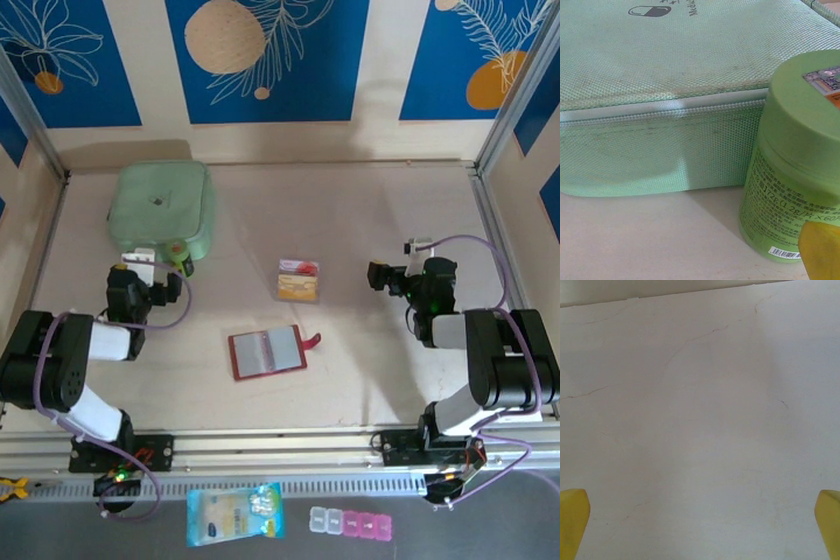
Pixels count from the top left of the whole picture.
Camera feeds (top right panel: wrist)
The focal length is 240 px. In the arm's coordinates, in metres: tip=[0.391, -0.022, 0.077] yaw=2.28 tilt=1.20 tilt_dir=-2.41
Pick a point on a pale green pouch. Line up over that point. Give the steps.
Pale green pouch: pixel (649, 91)
Going straight down, the gripper lands at: (686, 279)
Gap right in the picture ≈ -0.009 m
Gap up in the picture ≈ 0.055 m
Picture right, in the arm's axes = (cos(yaw), sin(yaw)) = (cos(2.28), sin(2.28)) = (-0.651, 0.759)
Picture up, in the arm's axes = (-sin(yaw), cos(yaw)) = (-0.759, -0.651)
Move = gap right × picture right + gap up × picture up = -0.009 × (-0.651, 0.759) + 0.055 × (-0.759, -0.651) = (-0.036, -0.043) m
Target = tip + move = (0.391, -0.022) + (-0.036, -0.043) = (0.355, -0.065) m
Distance to move = √((-0.036)² + (-0.043)²) = 0.056 m
Lined up before moving (within 0.02 m)? 0.056 ≥ 0.02, so no
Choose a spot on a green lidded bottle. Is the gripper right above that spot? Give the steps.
Green lidded bottle: pixel (807, 159)
Going straight down, the gripper lands at: (686, 279)
Gap right in the picture ≈ 0.043 m
Gap up in the picture ≈ 0.009 m
Picture right, in the arm's axes = (cos(yaw), sin(yaw)) = (cos(2.28), sin(2.28)) = (-0.651, 0.759)
Picture up, in the arm's axes = (-sin(yaw), cos(yaw)) = (-0.759, -0.651)
Move = gap right × picture right + gap up × picture up = 0.043 × (-0.651, 0.759) + 0.009 × (-0.759, -0.651) = (-0.035, 0.027) m
Target = tip + move = (0.391, -0.022) + (-0.035, 0.027) = (0.356, 0.005) m
Distance to move = √((-0.035)² + 0.027²) = 0.044 m
Lined up (within 0.02 m)? 0.044 ≥ 0.02, so no
